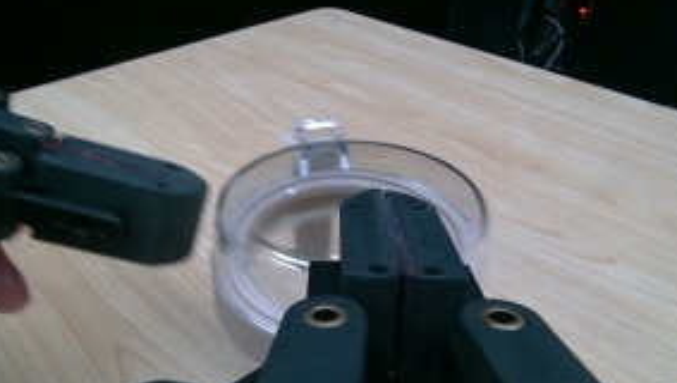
**What's the z-distance of pixel [156, 283] from the camera? Tell me briefly.**
Estimated at 10.5 in.

**What is the Euclidean distance between pixel [496, 183] and pixel [575, 87]? Tell me briefly.**
It's about 7.7 in.

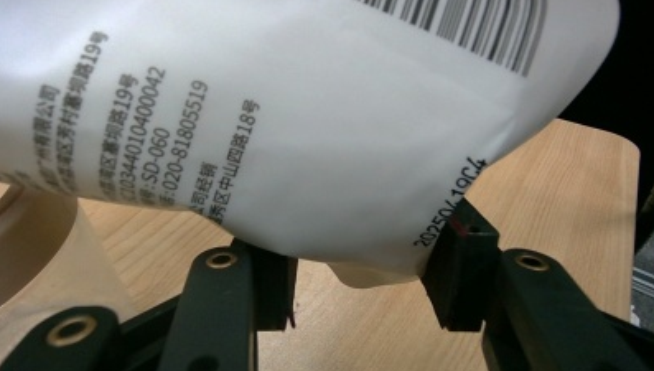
**What's the z-distance of pixel [94, 127] from the camera? Tell me briefly.**
Estimated at 2.0 in.

**What is the Euclidean distance between pixel [20, 243] and pixel [254, 188]? Tell me briefly.**
It's about 2.5 in.

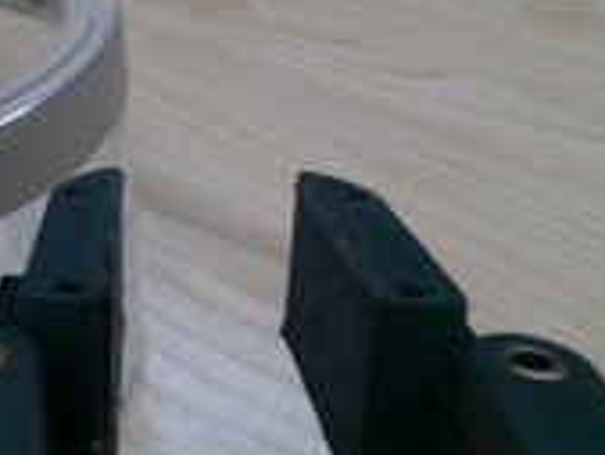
**What's the z-distance of pixel [517, 431] from the camera? Tell me briefly.**
Estimated at 2.6 in.

**What is the Euclidean distance between pixel [205, 105] and pixel [517, 431]? Tell me briefly.**
It's about 8.2 in.

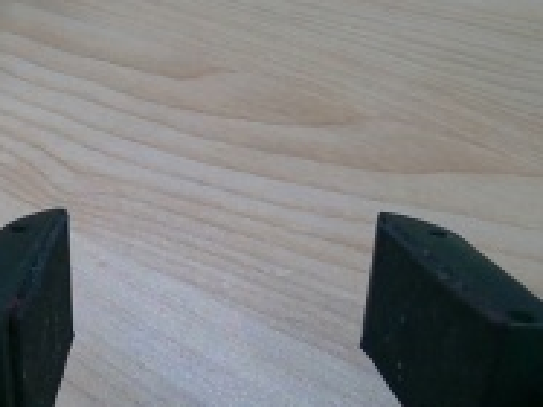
**What's the z-distance of pixel [85, 242] from the camera? Tell me briefly.**
Estimated at 6.4 in.

**What is the Euclidean distance between pixel [85, 242] and pixel [227, 172]? Tell me briefly.**
It's about 1.8 in.

